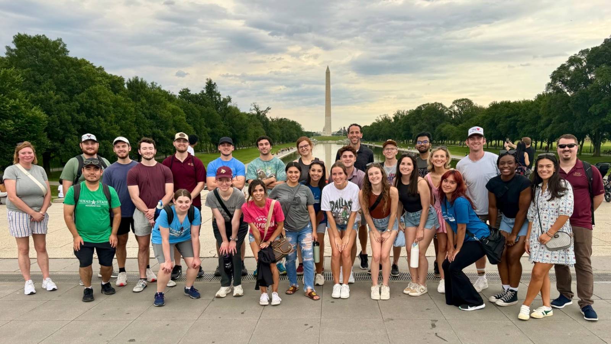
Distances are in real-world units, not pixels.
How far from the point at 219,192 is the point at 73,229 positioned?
1.97 m

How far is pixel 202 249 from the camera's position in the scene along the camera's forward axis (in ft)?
24.0

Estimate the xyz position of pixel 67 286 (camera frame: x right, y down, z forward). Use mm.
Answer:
(-3563, 1715, 5473)

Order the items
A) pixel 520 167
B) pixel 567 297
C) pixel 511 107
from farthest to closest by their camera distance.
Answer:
pixel 511 107, pixel 520 167, pixel 567 297

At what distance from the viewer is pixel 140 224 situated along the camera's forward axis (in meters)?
5.36

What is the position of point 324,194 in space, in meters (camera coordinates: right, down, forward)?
(0.26, 0.31, 5.12)

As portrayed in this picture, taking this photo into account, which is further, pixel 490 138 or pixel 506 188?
pixel 490 138

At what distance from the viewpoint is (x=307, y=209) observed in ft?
16.8

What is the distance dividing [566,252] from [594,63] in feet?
152

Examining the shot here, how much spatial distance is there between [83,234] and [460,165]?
5393 millimetres

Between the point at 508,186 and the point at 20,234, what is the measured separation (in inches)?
260

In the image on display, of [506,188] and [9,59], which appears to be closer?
[506,188]

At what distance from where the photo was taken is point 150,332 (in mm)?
4016

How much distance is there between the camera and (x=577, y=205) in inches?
169

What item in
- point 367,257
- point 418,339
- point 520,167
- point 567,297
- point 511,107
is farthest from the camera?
point 511,107

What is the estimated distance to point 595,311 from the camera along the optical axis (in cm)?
430

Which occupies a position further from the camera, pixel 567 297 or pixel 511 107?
pixel 511 107

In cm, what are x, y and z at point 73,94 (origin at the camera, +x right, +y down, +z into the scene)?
(-1893, -633, 2984)

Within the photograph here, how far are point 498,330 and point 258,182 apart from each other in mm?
3226

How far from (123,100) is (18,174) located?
38165 millimetres

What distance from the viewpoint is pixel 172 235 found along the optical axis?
4.96 m

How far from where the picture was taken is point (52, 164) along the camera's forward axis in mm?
39750

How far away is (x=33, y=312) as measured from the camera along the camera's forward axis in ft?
15.1
